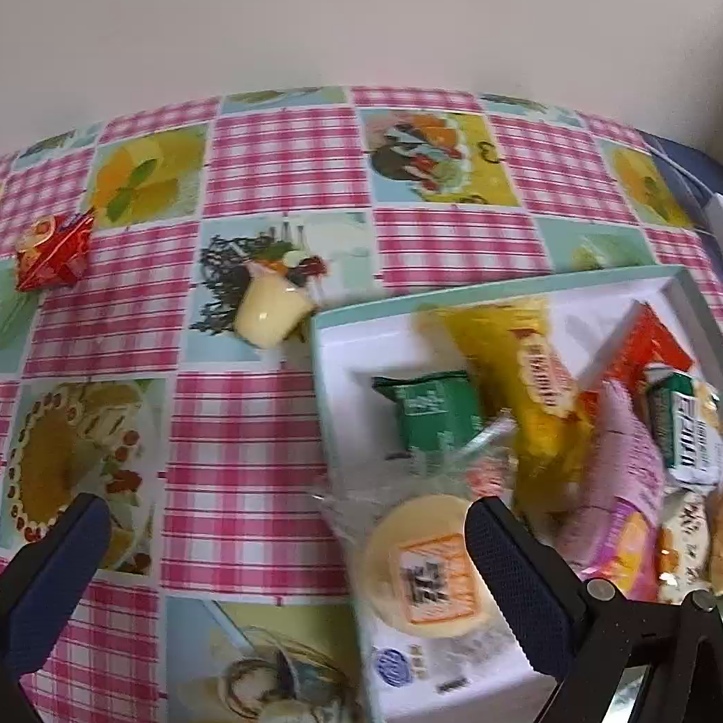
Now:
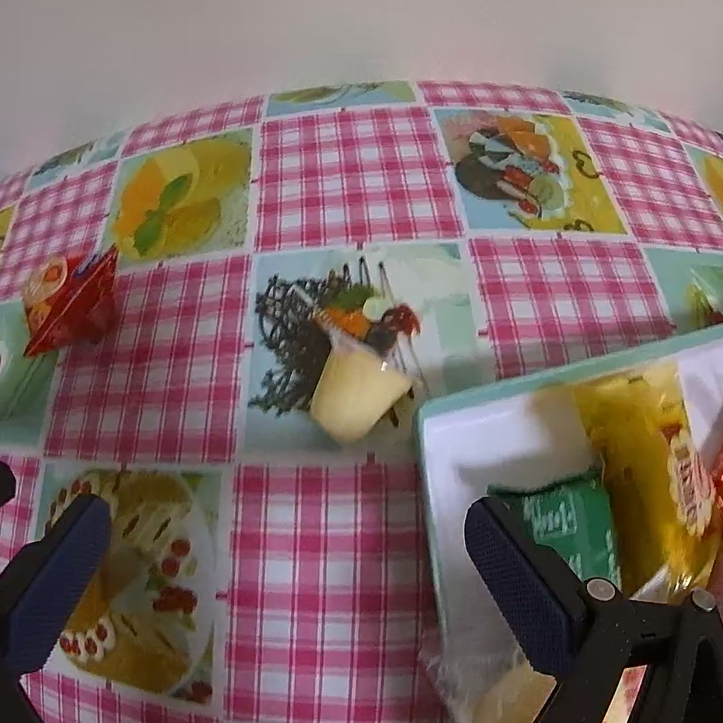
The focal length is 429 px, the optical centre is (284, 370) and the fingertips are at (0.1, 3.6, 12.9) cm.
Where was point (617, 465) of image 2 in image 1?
[486, 370]
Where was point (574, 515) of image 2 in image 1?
[444, 401]
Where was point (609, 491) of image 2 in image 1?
[479, 389]
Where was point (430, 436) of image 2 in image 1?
[326, 344]
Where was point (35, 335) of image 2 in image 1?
[24, 275]
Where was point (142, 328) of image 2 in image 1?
[110, 276]
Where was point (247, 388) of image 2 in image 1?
[189, 316]
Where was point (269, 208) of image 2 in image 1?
[216, 186]
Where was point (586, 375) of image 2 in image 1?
[460, 302]
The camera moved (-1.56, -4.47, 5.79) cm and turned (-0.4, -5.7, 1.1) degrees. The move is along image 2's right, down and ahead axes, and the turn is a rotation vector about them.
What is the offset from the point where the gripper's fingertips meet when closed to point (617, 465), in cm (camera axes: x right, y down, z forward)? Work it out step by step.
In image 1: (486, 370)
Lens distortion: too large to triangulate
Estimated depth ≈ 13.1 cm
Right of the camera ≈ 13.4 cm
Down from the camera ≈ 3.8 cm
From the fingertips = (right, down, depth) - fingertips = (13.4, 3.8, 13.1) - (0.1, 3.6, 12.9) = (13.3, 0.2, 0.2) cm
Would the fingertips close on that exact spot? no
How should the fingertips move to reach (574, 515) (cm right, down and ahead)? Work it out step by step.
In image 1: (444, 401)
Lens distortion: too large to triangulate
Estimated depth ≈ 13.0 cm
Right of the camera ≈ 11.2 cm
Down from the camera ≈ 5.5 cm
From the fingertips = (right, down, depth) - fingertips = (11.2, 5.5, 13.0) - (0.1, 3.6, 12.9) = (11.1, 1.9, 0.1) cm
Would the fingertips close on that exact spot? no
